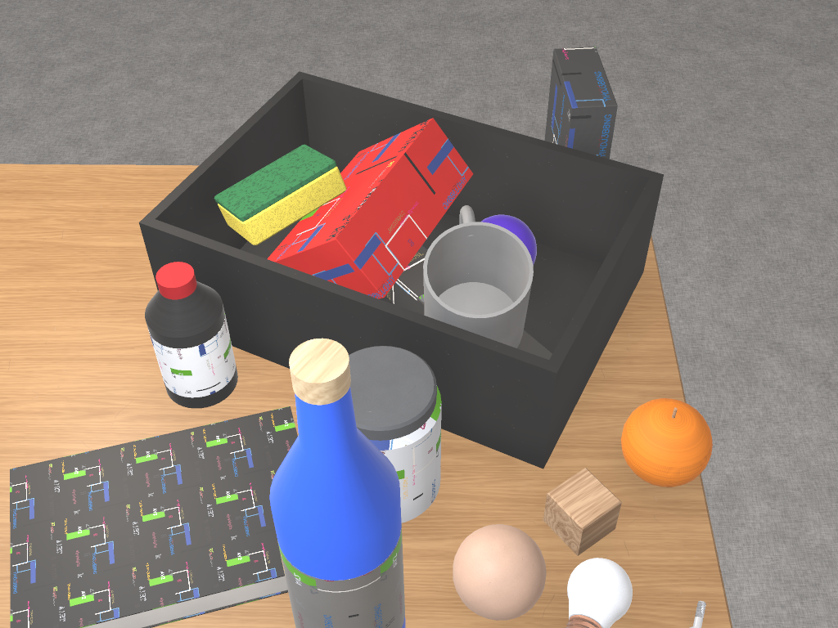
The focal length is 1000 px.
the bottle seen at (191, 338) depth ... 805 mm
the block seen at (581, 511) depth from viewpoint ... 744 mm
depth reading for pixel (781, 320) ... 1865 mm
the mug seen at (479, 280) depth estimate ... 872 mm
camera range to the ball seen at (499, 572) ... 685 mm
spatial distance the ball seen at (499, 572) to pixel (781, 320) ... 1343 mm
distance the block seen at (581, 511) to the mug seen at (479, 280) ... 228 mm
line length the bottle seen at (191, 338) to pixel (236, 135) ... 231 mm
